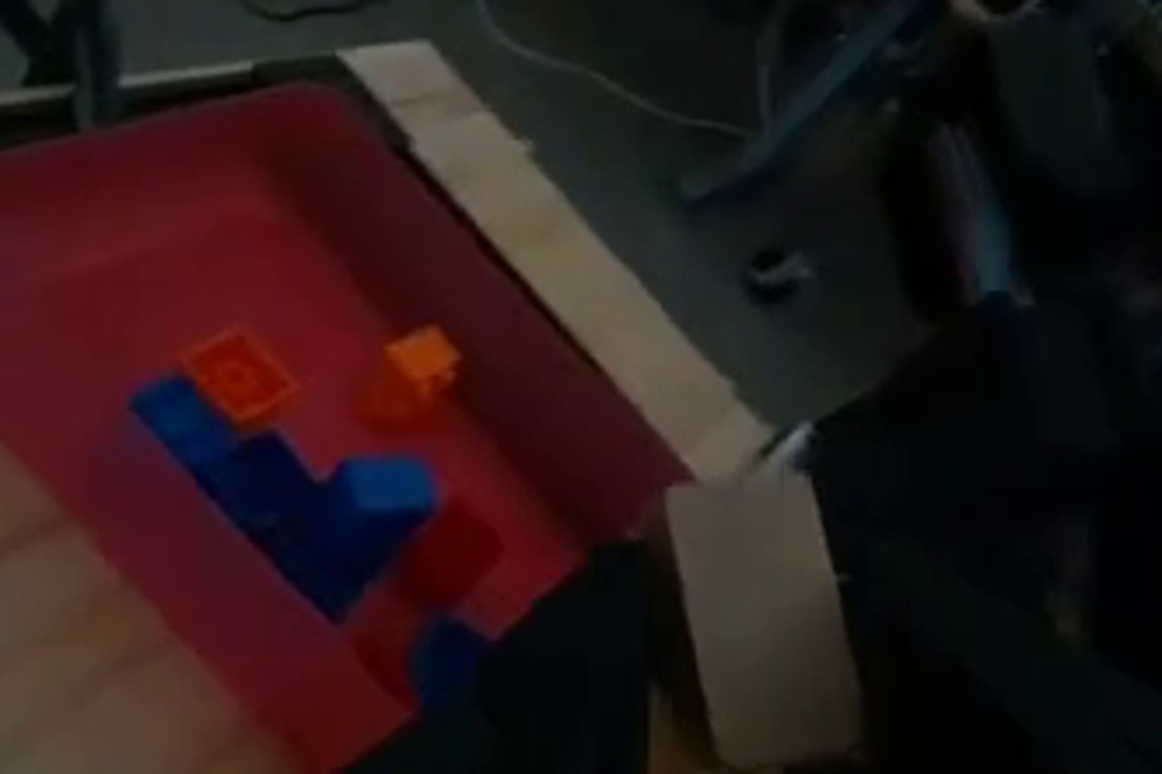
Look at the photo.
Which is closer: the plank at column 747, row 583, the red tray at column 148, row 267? the plank
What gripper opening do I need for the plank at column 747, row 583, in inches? around 0.5 inches
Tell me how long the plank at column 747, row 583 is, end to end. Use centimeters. around 2.5 centimeters
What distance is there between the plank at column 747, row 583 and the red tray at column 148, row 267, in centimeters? around 40.7 centimeters
